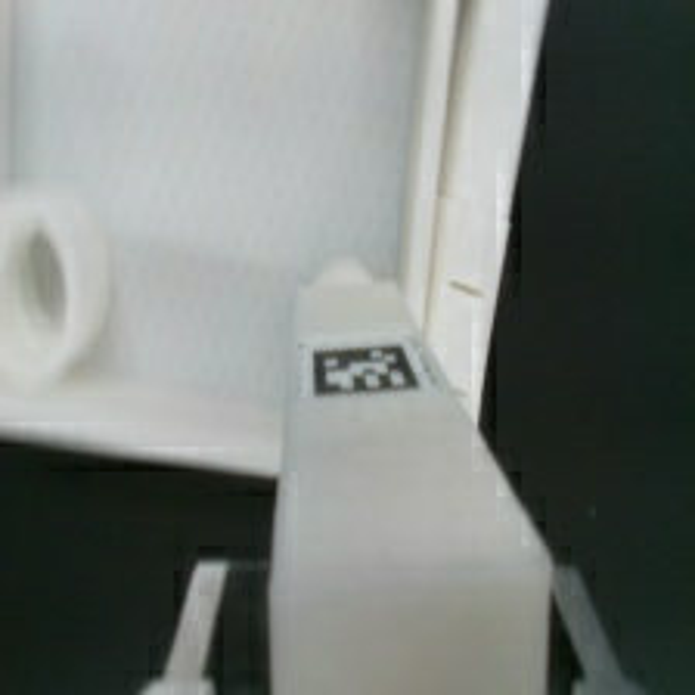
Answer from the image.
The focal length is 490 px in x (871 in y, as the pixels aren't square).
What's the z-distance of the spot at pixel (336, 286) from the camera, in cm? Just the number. 14.0
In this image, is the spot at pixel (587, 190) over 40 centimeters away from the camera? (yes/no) no
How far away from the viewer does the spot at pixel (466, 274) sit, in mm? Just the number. 160
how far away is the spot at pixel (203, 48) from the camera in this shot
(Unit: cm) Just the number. 17.2
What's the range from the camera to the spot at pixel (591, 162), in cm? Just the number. 18.5
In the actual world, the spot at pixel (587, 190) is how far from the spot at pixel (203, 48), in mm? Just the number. 145
